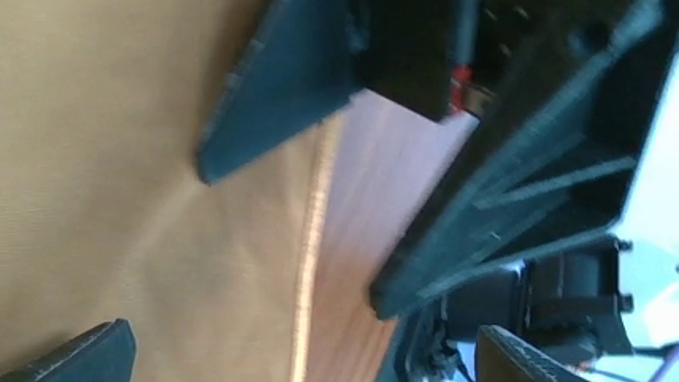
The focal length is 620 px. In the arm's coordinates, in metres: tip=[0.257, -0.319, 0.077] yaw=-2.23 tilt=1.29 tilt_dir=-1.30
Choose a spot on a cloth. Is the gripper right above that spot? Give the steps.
Cloth: at (37, 13)
Spot straight below the gripper: (94, 324)
Error right in the image: about -0.024 m
Error up in the image: about 0.081 m
Image right, in the arm's axes = (cos(yaw), sin(yaw)) = (cos(-2.23), sin(-2.23)) = (-0.612, -0.790)
Image up, in the arm's axes = (-sin(yaw), cos(yaw)) = (0.790, -0.612)
Move = error right * image right + error up * image up = -0.024 * (-0.612, -0.790) + 0.081 * (0.790, -0.612) = (0.079, -0.031) m
Goal = tip + move = (0.257, -0.319) + (0.079, -0.031) = (0.336, -0.350) m
Distance to move = sqrt(0.079^2 + (-0.031)^2) = 0.085 m
Lined up (within 0.02 m)? 0.085 >= 0.02, so no
